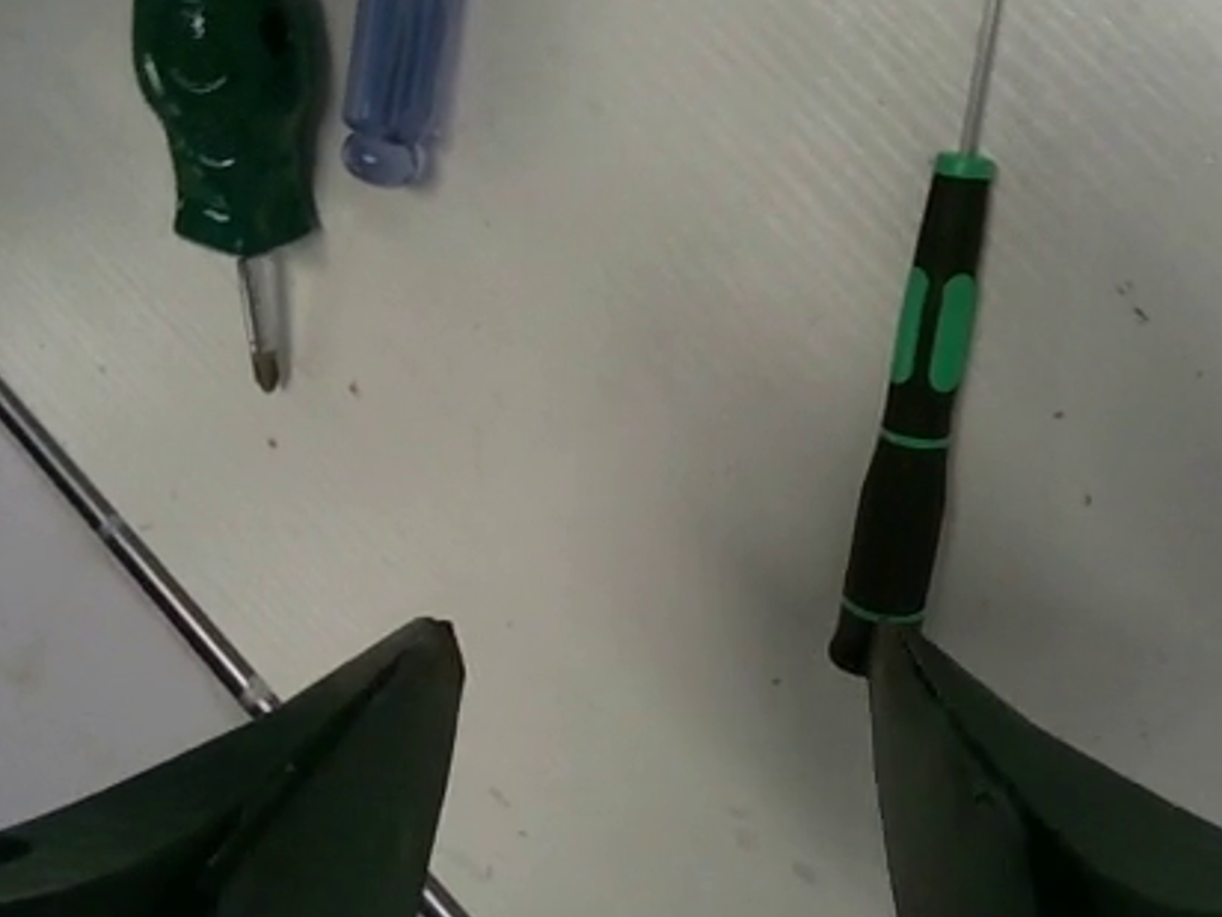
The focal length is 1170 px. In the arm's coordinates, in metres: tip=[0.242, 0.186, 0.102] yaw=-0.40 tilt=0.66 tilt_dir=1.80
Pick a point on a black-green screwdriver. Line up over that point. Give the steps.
Black-green screwdriver: pixel (906, 485)
Where the gripper would land: (861, 464)
Gap right in the image ≈ 0.008 m
Gap up in the image ≈ -0.002 m
Image right, in the arm's axes = (cos(yaw), sin(yaw)) = (cos(-0.40), sin(-0.40)) = (0.921, -0.389)
Image up, in the arm's axes = (-sin(yaw), cos(yaw)) = (0.389, 0.921)
Move = gap right × image right + gap up × image up = 0.008 × (0.921, -0.389) + (-0.002) × (0.389, 0.921) = (0.007, -0.005) m
New position = tip + move = (0.242, 0.186) + (0.007, -0.005) = (0.249, 0.181) m
Distance to move = √(0.007² + (-0.005)²) = 0.009 m
Lined up to begin with (within 0.02 m)? 0.009 < 0.02, so yes
